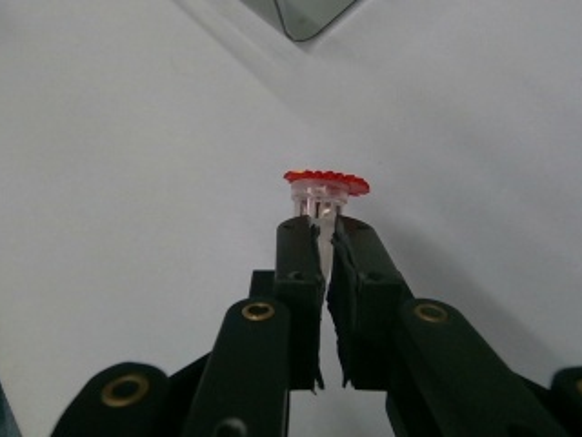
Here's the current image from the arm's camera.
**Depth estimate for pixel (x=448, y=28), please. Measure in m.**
0.171 meters

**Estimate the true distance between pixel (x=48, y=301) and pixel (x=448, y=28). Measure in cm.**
21.3 centimeters

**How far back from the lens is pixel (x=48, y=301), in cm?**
17.4 centimeters

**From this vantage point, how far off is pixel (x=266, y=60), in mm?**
187 millimeters

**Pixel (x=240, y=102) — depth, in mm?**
183 millimeters

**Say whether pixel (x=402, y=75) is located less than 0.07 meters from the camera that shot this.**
no

